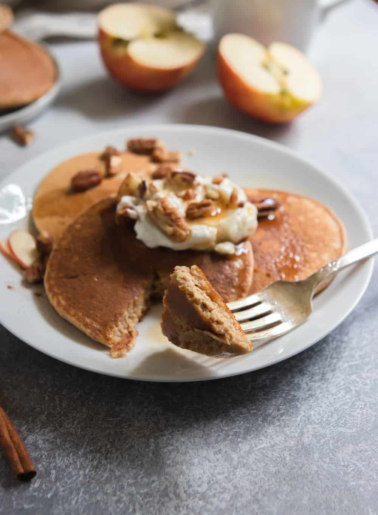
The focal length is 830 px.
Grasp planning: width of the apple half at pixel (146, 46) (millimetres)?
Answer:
73mm.
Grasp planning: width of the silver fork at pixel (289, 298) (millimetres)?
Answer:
23mm.
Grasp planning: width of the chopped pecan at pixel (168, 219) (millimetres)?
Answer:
13mm.
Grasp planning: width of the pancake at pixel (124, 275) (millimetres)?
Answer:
102mm.
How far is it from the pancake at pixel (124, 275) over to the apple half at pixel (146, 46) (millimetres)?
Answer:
222mm.
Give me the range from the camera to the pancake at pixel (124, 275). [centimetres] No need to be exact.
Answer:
41cm.
